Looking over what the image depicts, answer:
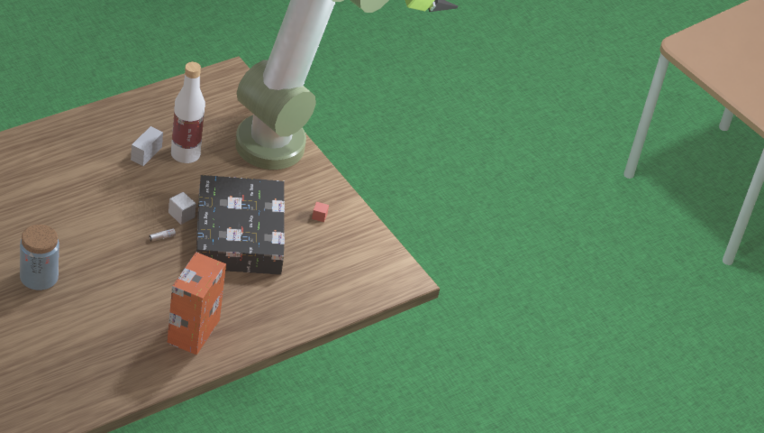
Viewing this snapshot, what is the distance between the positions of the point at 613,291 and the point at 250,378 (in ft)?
3.251

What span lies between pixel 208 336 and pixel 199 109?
0.498m

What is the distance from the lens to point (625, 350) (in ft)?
15.645

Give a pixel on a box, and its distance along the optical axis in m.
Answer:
(241, 223), 3.725 m

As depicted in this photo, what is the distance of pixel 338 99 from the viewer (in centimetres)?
529.4

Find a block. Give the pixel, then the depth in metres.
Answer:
(182, 207), 3.751 metres

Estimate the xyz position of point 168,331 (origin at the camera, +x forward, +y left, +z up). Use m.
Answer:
(3.574, 0.398, -0.214)

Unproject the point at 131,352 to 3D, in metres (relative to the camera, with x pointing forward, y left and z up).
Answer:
(3.527, 0.459, -0.249)

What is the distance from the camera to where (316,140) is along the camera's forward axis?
5164 millimetres

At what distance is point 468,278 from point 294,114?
1.158 m

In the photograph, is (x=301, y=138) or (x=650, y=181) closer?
(x=301, y=138)

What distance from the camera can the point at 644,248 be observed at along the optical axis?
503.8cm

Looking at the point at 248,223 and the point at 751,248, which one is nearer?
the point at 248,223

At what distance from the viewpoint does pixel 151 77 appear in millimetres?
5256

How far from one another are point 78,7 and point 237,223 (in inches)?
74.54

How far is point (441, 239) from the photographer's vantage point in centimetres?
495.9

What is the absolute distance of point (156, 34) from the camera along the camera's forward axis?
5386 mm

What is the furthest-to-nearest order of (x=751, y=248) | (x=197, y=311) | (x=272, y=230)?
1. (x=751, y=248)
2. (x=272, y=230)
3. (x=197, y=311)

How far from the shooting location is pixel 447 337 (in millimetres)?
4718
